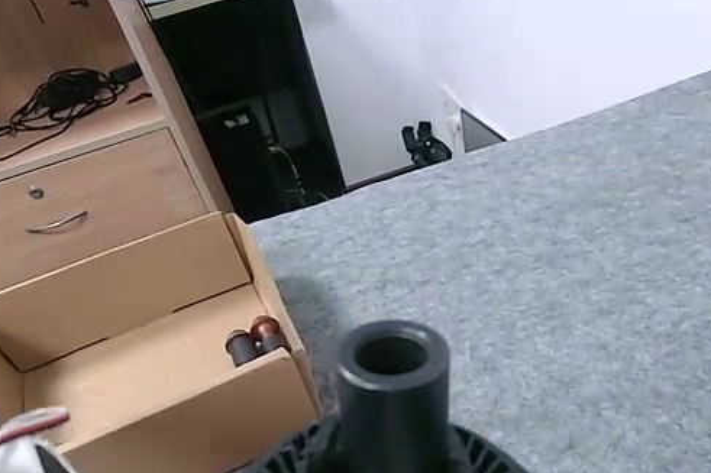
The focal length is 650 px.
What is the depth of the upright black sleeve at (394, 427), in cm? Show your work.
True size ≈ 2.0 cm
Edge pixels: (339, 427), (448, 427)
Apparent size = 448 - 339 = 109 px
Distance from the camera = focal length · true size / apparent size = 650 · 2.0 / 109 = 11.9 cm
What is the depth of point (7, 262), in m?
1.136
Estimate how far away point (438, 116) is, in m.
1.652
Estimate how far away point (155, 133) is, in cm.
112.3
